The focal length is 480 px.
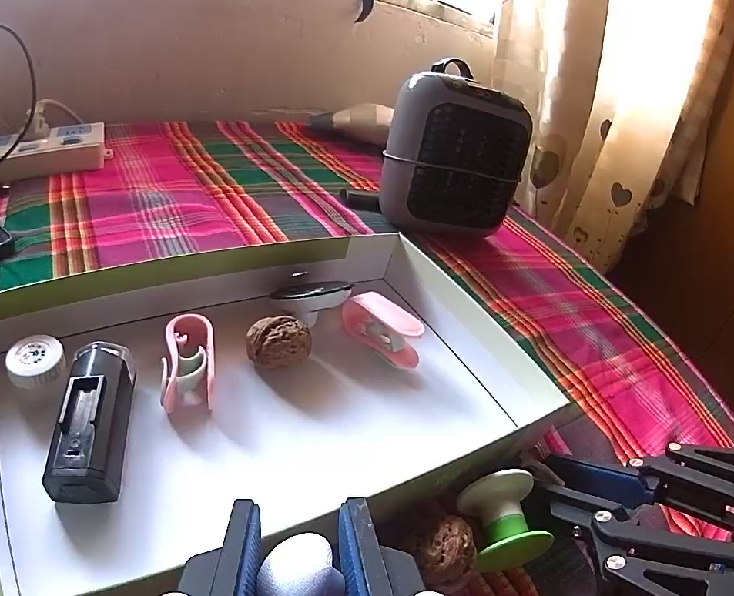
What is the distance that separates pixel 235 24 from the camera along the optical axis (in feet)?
1.65

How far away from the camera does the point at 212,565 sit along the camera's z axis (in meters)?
0.08

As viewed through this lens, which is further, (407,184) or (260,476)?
(407,184)

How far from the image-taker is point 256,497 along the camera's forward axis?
162 mm

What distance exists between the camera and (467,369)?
26.3cm

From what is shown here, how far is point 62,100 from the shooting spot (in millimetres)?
435

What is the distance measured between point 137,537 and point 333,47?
24.40 inches

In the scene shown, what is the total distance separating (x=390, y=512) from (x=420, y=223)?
264mm

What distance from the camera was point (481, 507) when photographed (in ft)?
0.55

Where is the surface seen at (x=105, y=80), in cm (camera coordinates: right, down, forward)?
(-28.6, -27.2, 45.5)

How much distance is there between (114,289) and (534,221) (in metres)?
0.47

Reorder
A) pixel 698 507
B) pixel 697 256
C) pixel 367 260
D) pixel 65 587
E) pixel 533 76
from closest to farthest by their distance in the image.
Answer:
pixel 65 587, pixel 698 507, pixel 367 260, pixel 533 76, pixel 697 256

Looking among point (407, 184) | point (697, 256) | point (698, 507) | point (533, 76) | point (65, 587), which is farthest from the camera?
point (697, 256)

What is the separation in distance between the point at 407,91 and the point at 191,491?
0.999 ft

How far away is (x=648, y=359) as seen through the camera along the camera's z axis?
35.5cm

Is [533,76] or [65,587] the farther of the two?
[533,76]

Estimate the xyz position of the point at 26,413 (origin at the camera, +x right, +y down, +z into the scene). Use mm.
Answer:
(-141, 42, 157)

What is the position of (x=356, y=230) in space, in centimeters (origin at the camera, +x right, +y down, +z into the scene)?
(-0.7, -5.3, 36.9)

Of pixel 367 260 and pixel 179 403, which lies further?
pixel 367 260

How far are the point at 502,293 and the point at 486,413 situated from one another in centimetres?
14.0

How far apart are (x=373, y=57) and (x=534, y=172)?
0.27m

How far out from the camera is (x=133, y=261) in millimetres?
263

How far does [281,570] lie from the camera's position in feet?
0.29
